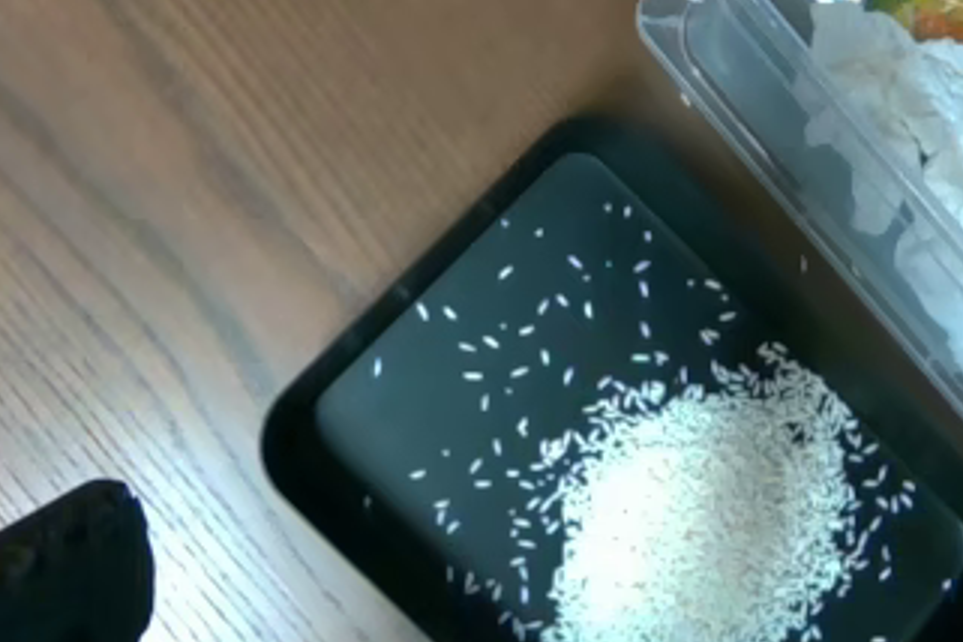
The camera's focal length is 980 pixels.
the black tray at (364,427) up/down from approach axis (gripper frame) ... 187 mm down
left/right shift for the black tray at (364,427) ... 83 mm to the left
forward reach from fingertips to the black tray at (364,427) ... 236 mm
